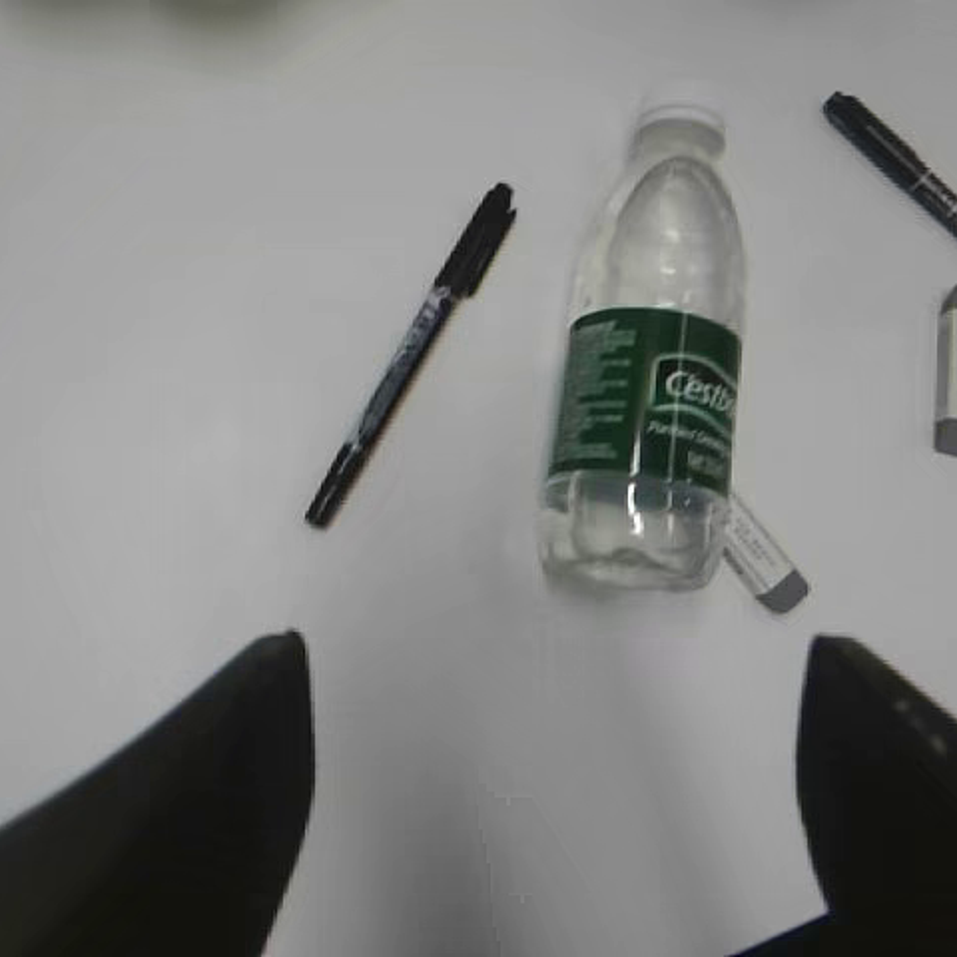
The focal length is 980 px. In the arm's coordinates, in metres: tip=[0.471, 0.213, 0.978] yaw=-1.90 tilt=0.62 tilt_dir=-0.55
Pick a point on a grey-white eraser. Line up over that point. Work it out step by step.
Grey-white eraser: pixel (766, 561)
Where the gripper would land: (441, 699)
Error right in the picture: about 0.110 m
Error up in the picture: about 0.048 m
Picture right, in the arm's axes = (cos(yaw), sin(yaw)) = (cos(-1.90), sin(-1.90)) = (-0.323, -0.946)
Picture up, in the arm's axes = (-sin(yaw), cos(yaw)) = (0.946, -0.323)
Move = error right * picture right + error up * picture up = 0.110 * (-0.323, -0.946) + 0.048 * (0.946, -0.323) = (0.010, -0.120) m
Target = tip + move = (0.471, 0.213) + (0.010, -0.120) = (0.481, 0.093) m
Length of the move = sqrt(0.010^2 + (-0.120)^2) = 0.120 m
Lined up before moving (within 0.02 m)? 0.120 >= 0.02, so no
